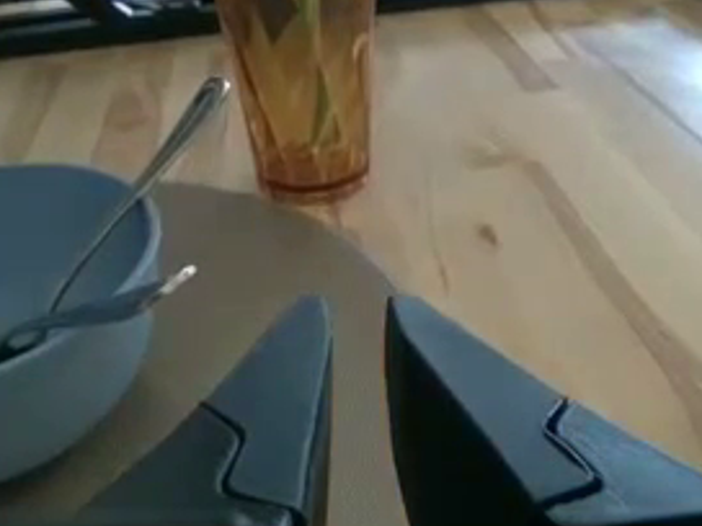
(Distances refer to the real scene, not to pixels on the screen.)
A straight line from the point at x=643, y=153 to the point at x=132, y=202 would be 292mm long.
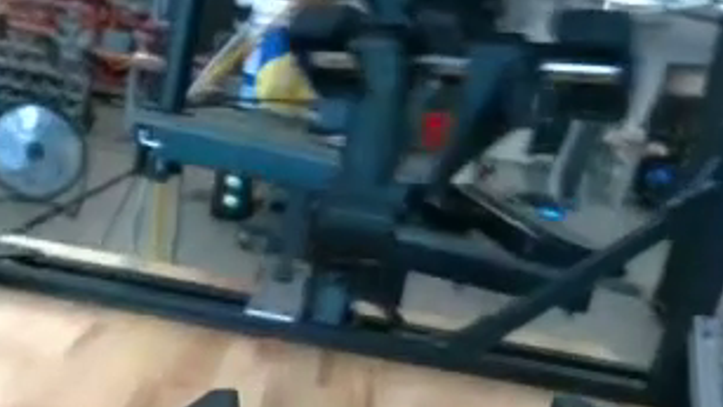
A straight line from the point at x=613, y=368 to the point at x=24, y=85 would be 3548mm long.
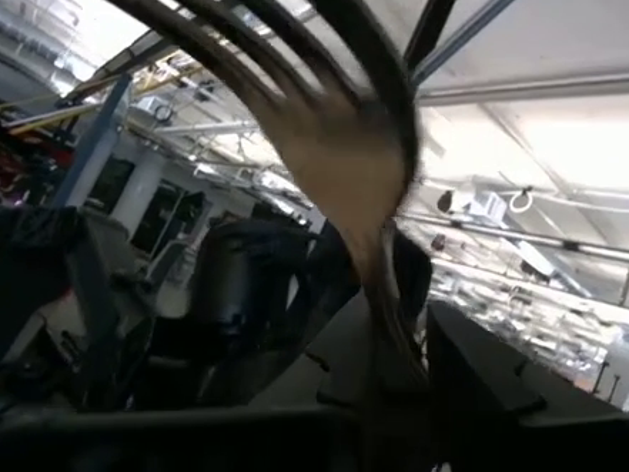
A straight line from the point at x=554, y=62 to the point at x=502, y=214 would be 2085mm long.
